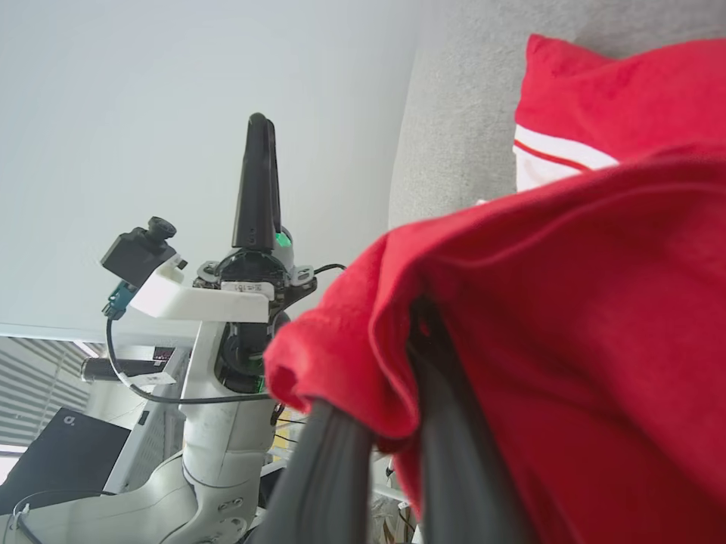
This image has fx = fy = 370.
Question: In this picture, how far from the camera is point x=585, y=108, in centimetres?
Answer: 17.4 centimetres

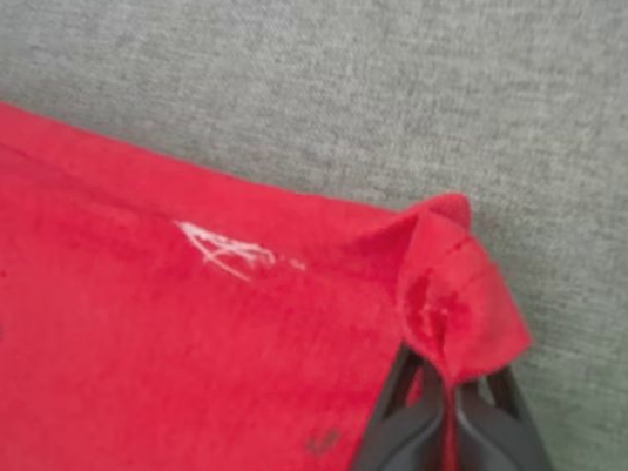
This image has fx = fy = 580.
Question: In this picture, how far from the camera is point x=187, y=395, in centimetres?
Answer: 12.5 centimetres

